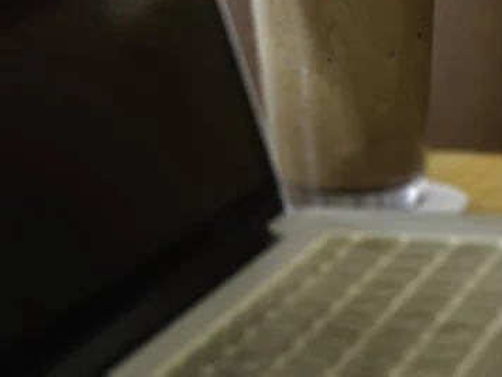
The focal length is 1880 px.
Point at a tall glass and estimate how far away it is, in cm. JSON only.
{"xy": [344, 36], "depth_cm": 79.2}
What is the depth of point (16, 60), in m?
0.64
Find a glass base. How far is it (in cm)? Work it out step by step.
Location: (367, 199)
Edges: (291, 201), (426, 195)
Size in pixels = √((426 - 291)² + (201 - 195)²) = 135 px
Real size ≈ 5.8 cm
Distance = focal length × real size / size in pixels = 1880 × 5.8 / 135 = 80.8 cm
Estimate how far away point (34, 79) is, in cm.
64.2
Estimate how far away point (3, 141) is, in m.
0.62
